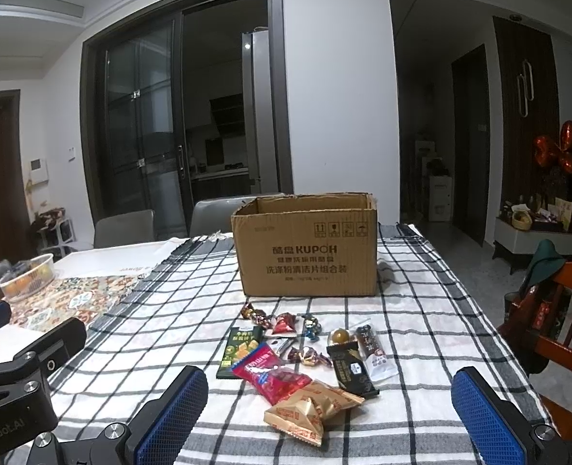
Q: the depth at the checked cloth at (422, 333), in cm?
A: 35.7 centimetres
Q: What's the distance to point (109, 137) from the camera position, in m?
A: 1.869 metres
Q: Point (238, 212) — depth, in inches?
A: 20.3 inches
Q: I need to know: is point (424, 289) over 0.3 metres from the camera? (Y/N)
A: Y
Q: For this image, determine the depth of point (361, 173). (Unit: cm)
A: 157.9 centimetres
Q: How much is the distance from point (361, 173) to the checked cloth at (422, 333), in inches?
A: 52.2 inches
